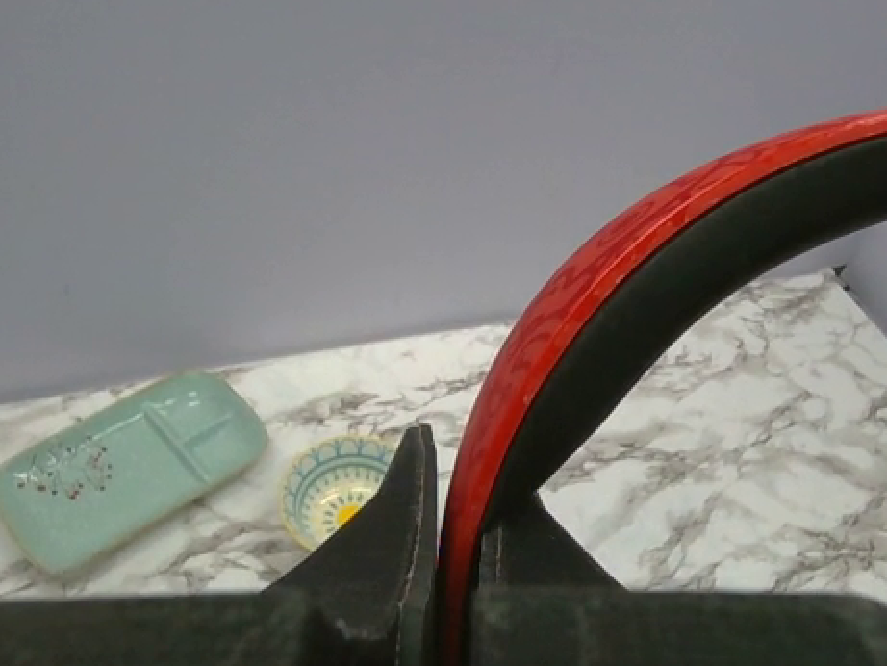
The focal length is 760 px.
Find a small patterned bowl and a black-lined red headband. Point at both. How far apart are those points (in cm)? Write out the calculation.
Small patterned bowl: at (335, 476), depth ~ 69.5 cm
Black-lined red headband: at (774, 199), depth ~ 9.6 cm
Gap across the image ~ 23.4 cm
Depth gap = 69.5 - 9.6 = 59.9 cm
Straight-line distance = sqrt(gap across the image**2 + depth gap**2) = sqrt(23.4**2 + 59.9**2) = 64.3 cm
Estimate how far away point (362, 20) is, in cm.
58.0
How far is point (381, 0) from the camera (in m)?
0.575
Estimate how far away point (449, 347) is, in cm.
86.0
